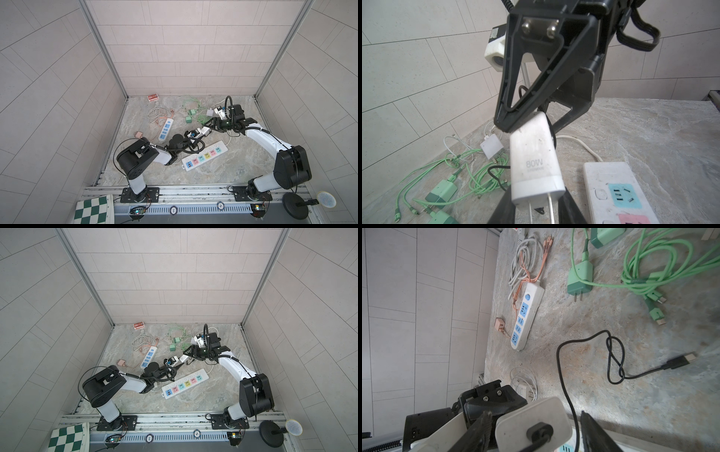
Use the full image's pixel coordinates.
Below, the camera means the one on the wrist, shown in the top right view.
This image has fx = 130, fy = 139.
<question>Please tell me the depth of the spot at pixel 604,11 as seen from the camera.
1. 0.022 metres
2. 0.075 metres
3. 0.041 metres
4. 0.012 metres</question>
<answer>2</answer>
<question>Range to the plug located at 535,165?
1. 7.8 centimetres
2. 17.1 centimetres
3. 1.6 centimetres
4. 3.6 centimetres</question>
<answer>1</answer>
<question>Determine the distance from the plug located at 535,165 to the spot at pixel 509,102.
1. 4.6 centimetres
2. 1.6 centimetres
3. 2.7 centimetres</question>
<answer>1</answer>
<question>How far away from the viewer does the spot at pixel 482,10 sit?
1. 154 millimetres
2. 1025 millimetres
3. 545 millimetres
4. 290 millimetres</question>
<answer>3</answer>
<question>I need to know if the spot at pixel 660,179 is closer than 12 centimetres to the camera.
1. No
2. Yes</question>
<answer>1</answer>
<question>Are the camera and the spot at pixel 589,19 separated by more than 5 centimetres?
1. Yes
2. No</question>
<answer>1</answer>
